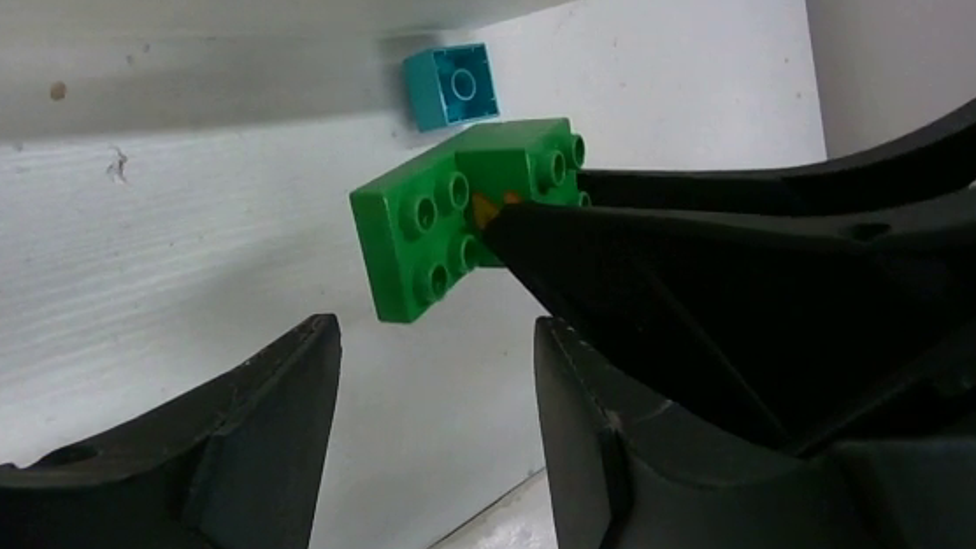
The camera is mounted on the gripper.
Which would a lidar pulse from the camera bounce back from sooner: the cyan lego located at 452,88 or the green lego located at 416,214?
The green lego.
A robot reported the cyan lego located at 452,88 as the less distant object compared with the green lego located at 416,214. Was that report accurate?
No.
Rotating the picture 90 degrees counterclockwise, which would sit farther right, the green lego located at 416,214 or the cyan lego located at 452,88?
The green lego.
